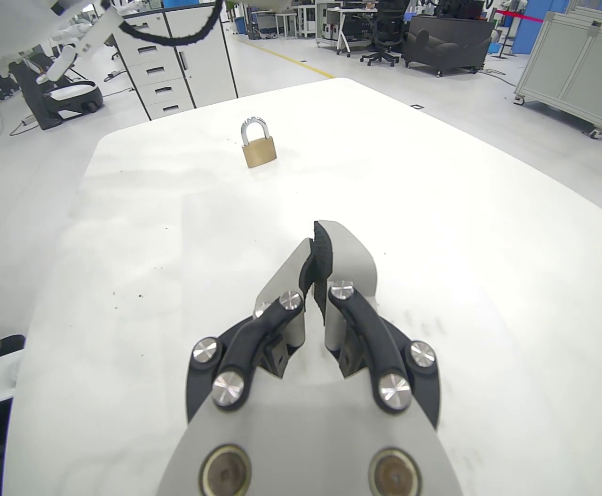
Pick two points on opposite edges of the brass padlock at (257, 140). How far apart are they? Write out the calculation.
Actual size ~ 4.0 cm
Edges: (243, 145), (270, 136)
Size in pixels = sqrt((270 - 243)**2 + (145 - 136)**2) = 28 px
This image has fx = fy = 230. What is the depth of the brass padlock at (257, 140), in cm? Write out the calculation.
Depth = focal length * actual size / size in pixels = 230 * 4.0 / 28 = 32.9 cm
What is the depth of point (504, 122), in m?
1.935
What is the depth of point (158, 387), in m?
0.141
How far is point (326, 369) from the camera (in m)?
0.140
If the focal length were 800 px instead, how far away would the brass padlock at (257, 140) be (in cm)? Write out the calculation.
Depth = focal length * actual size / size in pixels = 800 * 4.0 / 28 = 114.3 cm
